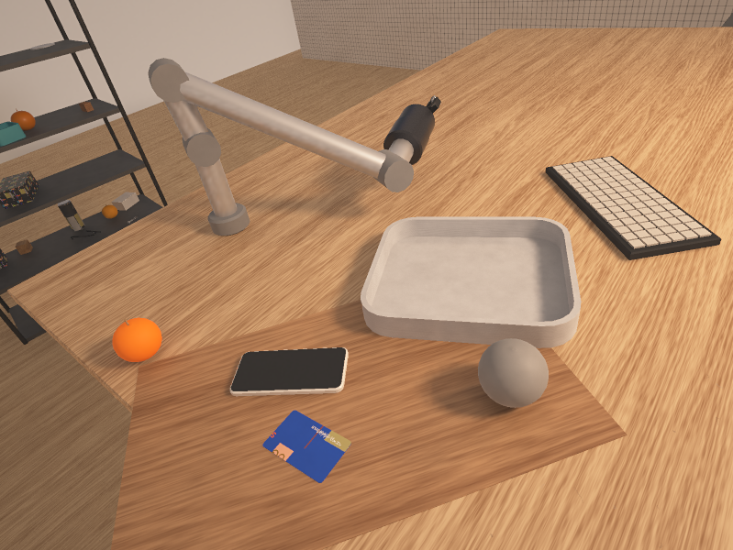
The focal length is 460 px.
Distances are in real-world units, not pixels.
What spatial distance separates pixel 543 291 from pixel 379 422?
0.30 meters

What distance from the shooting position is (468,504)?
1.412 feet

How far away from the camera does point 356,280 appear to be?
723 millimetres

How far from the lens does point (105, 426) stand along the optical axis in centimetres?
147.7

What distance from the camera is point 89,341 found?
2.298 feet

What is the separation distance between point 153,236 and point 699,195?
99.5 cm

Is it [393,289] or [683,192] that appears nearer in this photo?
[393,289]

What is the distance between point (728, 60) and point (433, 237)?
3.650 ft

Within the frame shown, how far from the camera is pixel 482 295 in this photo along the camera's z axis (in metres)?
0.65

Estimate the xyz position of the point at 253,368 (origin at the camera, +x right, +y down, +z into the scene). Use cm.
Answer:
(-14.4, 11.9, 59.5)

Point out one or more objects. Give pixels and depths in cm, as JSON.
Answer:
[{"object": "ball", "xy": [513, 373], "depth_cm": 46.2}, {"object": "card", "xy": [307, 445], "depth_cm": 50.2}, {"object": "keyboard", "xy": [629, 209], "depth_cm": 73.9}, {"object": "tray", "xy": [473, 281], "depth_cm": 67.4}]

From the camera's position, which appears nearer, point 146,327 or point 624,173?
point 146,327

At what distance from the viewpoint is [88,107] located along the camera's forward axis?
182.0 centimetres

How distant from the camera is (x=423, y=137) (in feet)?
2.78

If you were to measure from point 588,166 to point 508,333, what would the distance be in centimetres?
48.0

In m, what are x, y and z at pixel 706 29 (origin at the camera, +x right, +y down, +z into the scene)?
(1.107, -0.797, 1.508)

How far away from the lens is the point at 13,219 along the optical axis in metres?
1.70

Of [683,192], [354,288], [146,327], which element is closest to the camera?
[146,327]
